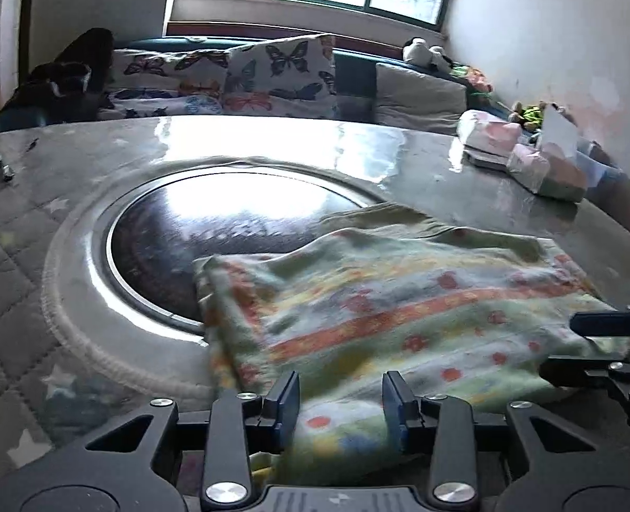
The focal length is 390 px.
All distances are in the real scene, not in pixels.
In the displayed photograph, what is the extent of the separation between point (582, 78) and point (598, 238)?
1.869 meters

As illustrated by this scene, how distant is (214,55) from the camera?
166.1cm

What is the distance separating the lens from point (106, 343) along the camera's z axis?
187 mm

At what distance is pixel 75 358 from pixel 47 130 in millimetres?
472

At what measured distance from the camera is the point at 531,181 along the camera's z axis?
1.724 ft

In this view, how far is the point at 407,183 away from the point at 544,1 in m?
2.381

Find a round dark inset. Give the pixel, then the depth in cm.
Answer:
(212, 226), 30.2 cm

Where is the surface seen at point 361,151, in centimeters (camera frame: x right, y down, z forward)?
(6.1, -14.1, 51.1)

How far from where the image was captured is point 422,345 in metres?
0.192

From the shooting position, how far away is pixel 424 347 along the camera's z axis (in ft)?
0.631

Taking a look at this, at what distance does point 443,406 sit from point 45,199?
368mm

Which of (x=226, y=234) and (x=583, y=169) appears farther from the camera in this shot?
(x=583, y=169)

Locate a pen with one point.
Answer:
[2,165]

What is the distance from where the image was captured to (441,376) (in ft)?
0.565

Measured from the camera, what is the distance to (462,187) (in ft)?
1.548

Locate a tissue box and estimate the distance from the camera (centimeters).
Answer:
[525,152], 53.5 centimeters

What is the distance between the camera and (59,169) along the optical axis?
357 mm

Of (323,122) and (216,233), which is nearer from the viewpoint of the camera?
(216,233)

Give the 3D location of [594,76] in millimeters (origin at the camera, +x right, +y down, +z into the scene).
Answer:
(1471, -1017, 1544)

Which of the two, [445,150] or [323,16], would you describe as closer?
[445,150]
